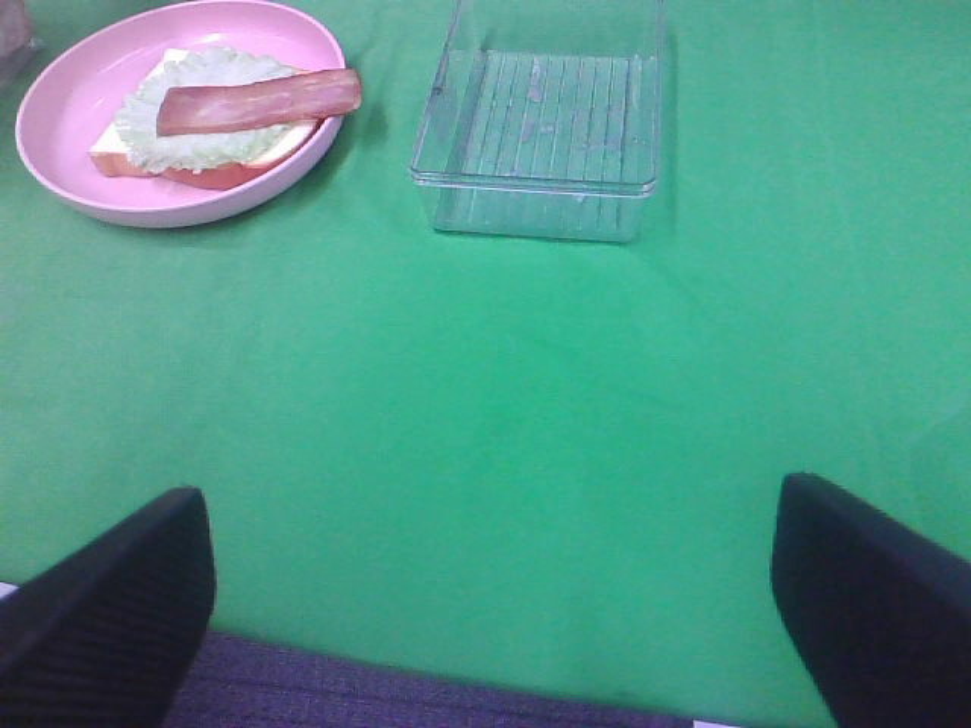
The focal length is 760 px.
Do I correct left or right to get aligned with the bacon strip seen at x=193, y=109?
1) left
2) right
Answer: 1)
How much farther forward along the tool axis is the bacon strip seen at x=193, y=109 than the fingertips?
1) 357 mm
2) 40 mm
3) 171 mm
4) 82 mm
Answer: 1)
